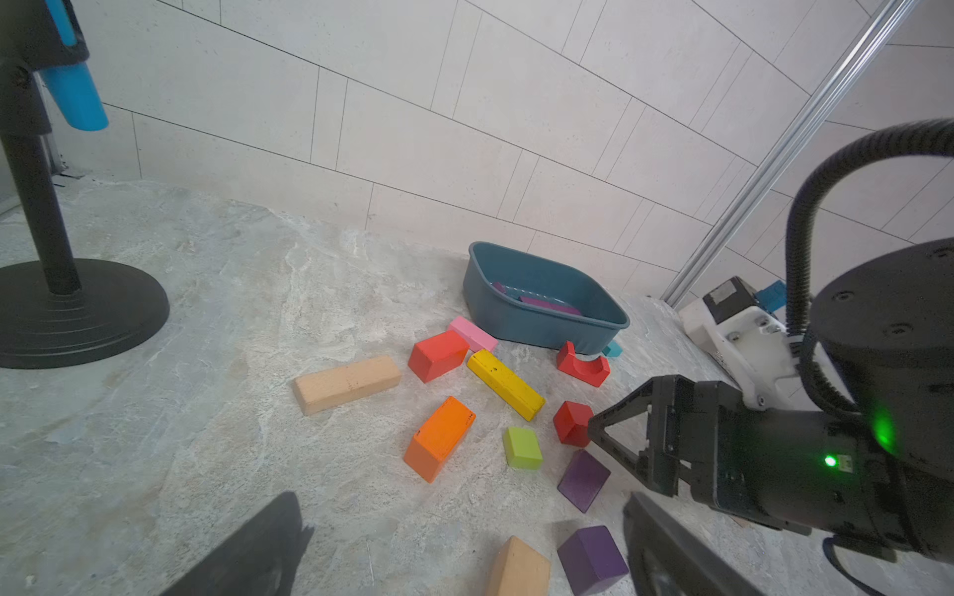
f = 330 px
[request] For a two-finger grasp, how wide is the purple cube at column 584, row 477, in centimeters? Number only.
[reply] 3.6
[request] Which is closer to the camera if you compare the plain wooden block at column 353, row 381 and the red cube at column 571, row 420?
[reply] plain wooden block
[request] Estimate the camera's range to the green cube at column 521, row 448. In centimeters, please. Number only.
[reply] 31.3
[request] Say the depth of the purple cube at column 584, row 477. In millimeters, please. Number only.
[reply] 319
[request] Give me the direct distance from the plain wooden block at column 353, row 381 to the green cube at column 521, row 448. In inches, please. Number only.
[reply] 6.6
